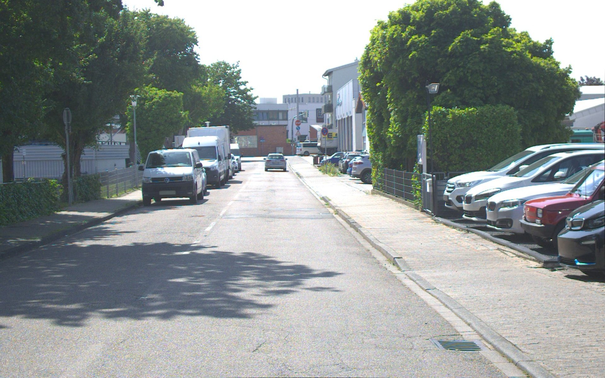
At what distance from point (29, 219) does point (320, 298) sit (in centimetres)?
1690

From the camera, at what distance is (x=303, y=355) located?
8912 mm

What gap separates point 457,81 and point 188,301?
63.4 ft

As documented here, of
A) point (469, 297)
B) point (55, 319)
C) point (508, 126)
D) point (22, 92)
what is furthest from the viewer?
point (508, 126)

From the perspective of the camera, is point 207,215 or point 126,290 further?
point 207,215

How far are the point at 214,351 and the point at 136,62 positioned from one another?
98.7 feet

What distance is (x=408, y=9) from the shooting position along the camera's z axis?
3163cm

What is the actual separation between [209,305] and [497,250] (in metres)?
7.31

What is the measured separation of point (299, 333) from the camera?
10.00 metres

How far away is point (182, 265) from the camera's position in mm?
16291

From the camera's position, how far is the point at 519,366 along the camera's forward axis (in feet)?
27.9

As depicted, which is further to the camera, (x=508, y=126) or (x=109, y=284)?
(x=508, y=126)

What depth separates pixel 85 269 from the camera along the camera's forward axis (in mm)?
16229

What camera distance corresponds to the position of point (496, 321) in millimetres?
10579

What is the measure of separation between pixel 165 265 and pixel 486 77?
1598cm

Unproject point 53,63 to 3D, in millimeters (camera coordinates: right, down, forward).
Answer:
(-5498, -2679, 24003)

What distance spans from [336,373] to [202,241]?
13041mm

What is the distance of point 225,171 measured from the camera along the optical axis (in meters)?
52.7

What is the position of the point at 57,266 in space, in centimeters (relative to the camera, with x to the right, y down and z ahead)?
(-384, 127, 1706)

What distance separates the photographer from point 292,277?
14926 millimetres

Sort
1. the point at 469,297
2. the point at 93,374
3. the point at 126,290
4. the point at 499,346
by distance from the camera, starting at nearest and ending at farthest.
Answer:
1. the point at 93,374
2. the point at 499,346
3. the point at 469,297
4. the point at 126,290

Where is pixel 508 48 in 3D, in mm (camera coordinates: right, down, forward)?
(5877, -3828, 30512)

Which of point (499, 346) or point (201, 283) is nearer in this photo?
point (499, 346)
